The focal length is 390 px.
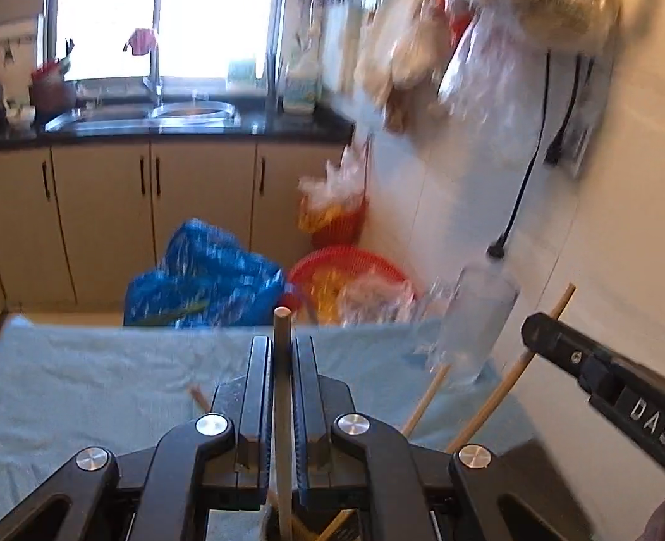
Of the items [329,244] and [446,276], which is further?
[329,244]

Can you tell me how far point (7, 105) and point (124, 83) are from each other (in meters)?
0.589

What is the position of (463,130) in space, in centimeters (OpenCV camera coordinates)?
(29.3, -29.7, 77.6)

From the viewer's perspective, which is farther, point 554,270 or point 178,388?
point 554,270

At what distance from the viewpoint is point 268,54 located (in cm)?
161.0

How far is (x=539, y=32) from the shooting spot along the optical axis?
0.406m

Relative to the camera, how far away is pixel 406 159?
102.2cm

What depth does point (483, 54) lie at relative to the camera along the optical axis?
53.3cm

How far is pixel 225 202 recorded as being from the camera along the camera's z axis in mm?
1355

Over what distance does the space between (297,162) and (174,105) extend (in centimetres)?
65.1

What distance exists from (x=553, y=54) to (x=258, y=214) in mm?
1143

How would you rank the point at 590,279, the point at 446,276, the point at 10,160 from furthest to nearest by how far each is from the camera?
the point at 10,160 → the point at 446,276 → the point at 590,279

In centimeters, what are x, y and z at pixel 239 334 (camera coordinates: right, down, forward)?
(-12.7, 9.0, 52.6)

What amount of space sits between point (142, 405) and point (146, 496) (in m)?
0.396

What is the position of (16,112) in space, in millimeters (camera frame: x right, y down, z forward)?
(-1209, -604, 1043)

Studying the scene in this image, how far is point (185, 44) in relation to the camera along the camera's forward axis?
151.4cm

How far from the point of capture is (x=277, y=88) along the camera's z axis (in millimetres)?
1634

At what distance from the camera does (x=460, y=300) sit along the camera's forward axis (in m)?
0.460

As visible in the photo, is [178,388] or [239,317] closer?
[178,388]

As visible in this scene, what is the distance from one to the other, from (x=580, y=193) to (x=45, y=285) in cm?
176.5

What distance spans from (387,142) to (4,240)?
1475 millimetres

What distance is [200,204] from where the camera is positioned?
1.327 meters

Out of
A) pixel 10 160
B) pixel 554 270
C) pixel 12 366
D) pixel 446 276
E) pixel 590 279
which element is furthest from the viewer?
pixel 10 160
